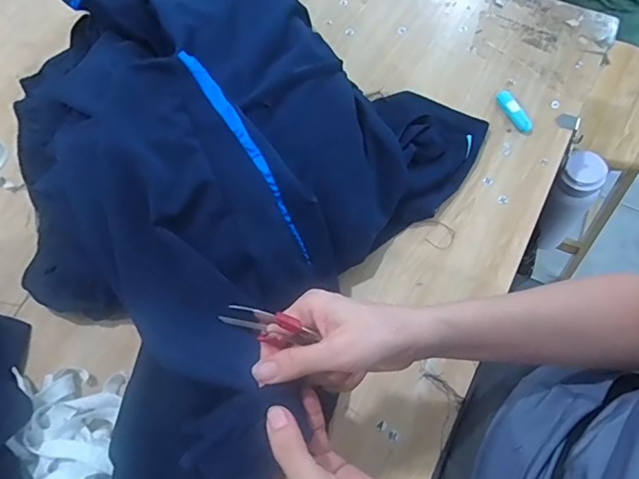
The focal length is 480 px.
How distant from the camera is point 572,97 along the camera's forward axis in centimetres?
61.8

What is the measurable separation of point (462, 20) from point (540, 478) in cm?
61.2

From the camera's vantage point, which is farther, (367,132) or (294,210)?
(367,132)

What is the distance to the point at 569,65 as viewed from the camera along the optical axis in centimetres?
64.2

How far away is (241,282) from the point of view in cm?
46.3

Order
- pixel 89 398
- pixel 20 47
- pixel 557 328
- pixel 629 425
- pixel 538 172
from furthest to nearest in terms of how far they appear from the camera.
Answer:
pixel 20 47 > pixel 538 172 > pixel 89 398 > pixel 557 328 > pixel 629 425

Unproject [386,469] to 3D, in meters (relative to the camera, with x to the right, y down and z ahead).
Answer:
(0.069, 0.234, 0.483)

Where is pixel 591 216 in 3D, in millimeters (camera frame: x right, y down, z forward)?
(637, -54, 1078)

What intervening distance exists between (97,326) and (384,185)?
14.47 inches

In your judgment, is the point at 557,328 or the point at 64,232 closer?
the point at 557,328

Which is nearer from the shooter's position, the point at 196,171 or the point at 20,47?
the point at 196,171

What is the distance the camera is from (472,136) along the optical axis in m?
0.596

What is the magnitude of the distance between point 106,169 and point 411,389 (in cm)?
37.4

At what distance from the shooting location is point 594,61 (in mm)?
650

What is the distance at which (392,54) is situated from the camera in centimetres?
67.6

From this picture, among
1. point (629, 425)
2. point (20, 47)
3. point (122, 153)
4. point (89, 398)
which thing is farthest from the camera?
point (20, 47)

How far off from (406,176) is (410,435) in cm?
28.5

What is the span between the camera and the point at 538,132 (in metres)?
0.606

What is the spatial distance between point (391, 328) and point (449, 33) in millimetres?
532

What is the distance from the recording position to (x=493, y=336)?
34.1 centimetres

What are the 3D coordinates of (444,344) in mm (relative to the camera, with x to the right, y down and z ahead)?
(90, 75, 339)

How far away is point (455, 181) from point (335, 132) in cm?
16.0

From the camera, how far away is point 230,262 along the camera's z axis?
18.22 inches
